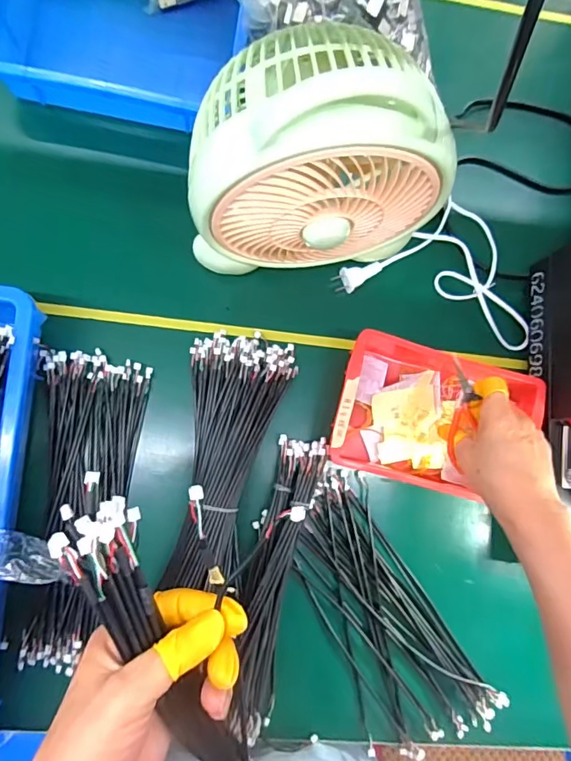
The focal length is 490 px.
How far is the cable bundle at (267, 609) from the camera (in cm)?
47.7
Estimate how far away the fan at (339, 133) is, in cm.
41.3
